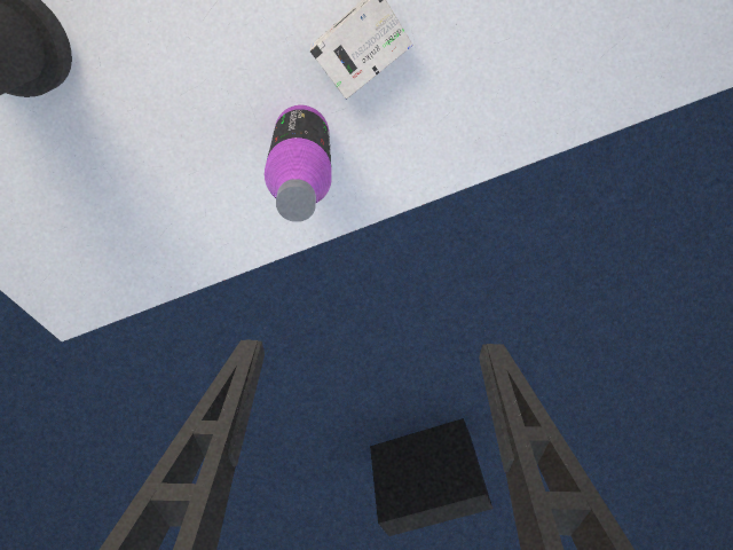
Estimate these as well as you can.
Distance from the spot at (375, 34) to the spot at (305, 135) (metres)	0.109
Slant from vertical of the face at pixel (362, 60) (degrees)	90
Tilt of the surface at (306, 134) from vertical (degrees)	0
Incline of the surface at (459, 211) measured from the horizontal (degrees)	0
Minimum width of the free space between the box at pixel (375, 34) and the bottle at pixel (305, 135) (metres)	0.033
